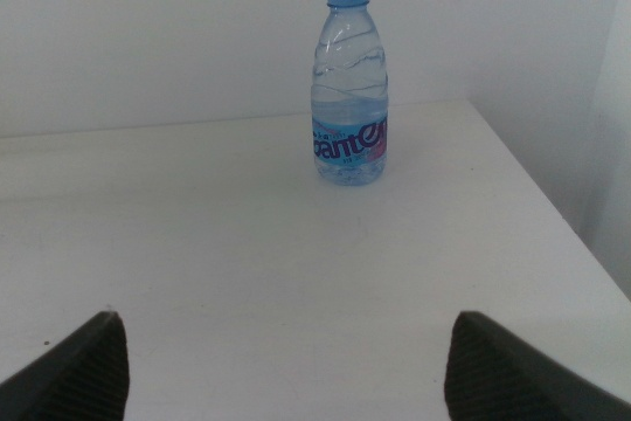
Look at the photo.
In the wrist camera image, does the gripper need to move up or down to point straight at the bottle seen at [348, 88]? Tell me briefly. Direction: up.
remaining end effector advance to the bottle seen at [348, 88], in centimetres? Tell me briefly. 33.2 cm.
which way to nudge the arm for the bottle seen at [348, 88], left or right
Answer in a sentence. I'm going with right.
